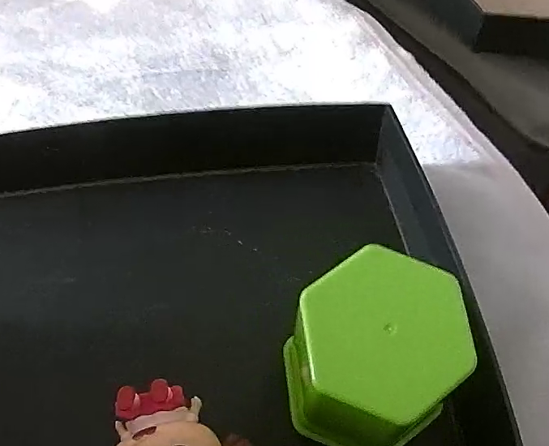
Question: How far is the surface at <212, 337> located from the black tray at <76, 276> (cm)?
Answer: About 6.1 cm apart.

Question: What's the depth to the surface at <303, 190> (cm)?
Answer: 26.1 cm.

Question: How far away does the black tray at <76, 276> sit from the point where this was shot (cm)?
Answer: 22.4 cm from the camera.

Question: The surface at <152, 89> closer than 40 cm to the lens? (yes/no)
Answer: Yes

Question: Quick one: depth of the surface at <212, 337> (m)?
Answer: That's 0.206 m.

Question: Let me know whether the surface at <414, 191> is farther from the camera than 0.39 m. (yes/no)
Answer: No

